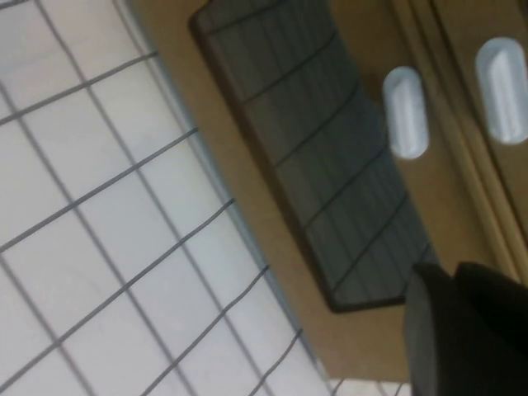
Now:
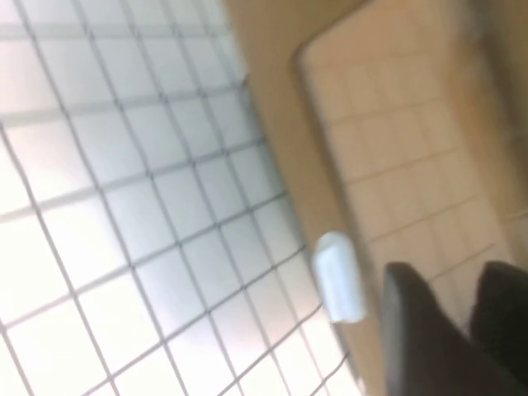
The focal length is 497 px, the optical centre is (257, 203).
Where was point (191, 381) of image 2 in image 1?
out of view
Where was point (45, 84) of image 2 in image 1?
out of view
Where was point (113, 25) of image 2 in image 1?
out of view
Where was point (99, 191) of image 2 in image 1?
out of view
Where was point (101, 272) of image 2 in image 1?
out of view
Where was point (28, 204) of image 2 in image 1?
out of view
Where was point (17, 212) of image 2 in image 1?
out of view
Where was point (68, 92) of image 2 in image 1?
out of view
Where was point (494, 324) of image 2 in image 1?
on the gripper
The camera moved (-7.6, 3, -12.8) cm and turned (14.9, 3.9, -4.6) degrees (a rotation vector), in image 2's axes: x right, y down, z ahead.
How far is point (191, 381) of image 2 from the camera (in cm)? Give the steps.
Same point in image 1: out of view, so can't triangulate
Depth ≈ 31.6 cm
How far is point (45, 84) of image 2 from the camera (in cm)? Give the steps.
Same point in image 1: out of view, so can't triangulate
Depth ≈ 30.8 cm
